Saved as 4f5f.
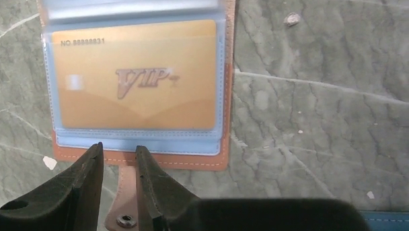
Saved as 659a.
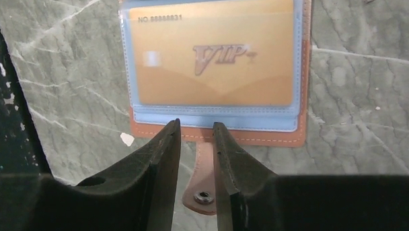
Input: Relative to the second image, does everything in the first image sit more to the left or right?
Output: left
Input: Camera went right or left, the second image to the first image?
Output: right
